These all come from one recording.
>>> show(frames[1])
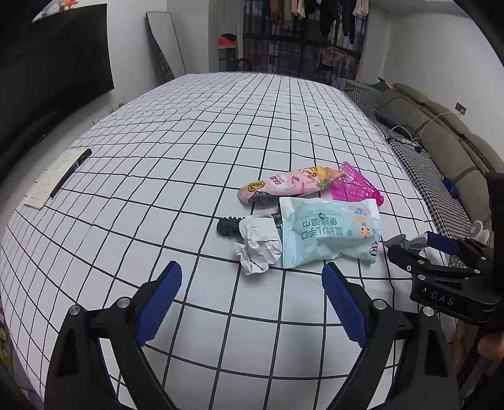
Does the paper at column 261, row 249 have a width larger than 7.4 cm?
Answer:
no
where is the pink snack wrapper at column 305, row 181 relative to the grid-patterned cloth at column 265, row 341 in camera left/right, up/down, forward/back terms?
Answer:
5.1 cm to the right, then 13.3 cm up, then 9.3 cm forward
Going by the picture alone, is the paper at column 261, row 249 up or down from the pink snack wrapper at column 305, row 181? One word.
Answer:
down
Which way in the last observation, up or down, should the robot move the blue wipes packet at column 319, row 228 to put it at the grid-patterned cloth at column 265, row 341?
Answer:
down
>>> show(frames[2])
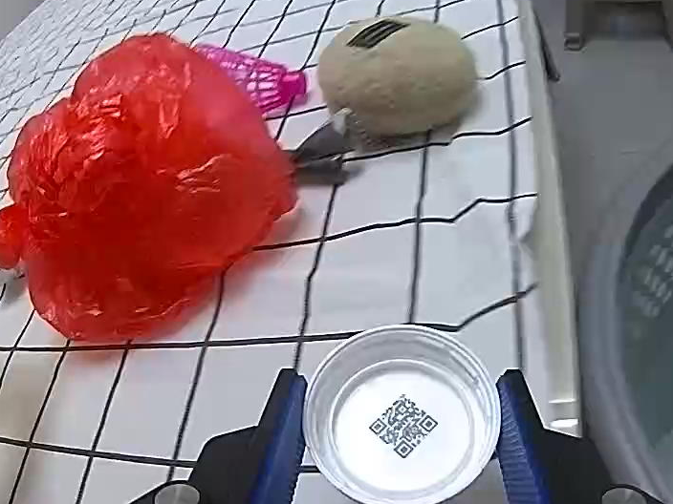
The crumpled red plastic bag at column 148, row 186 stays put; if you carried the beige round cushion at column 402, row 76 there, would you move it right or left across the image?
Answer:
left
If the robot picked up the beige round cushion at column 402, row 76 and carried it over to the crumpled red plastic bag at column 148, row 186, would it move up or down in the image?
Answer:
down
